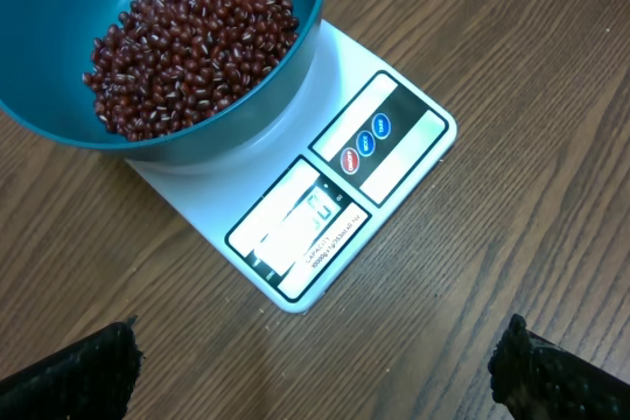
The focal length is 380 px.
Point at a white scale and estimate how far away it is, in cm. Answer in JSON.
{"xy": [289, 202], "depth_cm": 22.1}
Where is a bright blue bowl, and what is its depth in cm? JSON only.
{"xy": [30, 35], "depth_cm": 19.5}
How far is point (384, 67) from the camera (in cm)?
23.3
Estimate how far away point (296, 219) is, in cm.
21.9
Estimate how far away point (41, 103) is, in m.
0.179
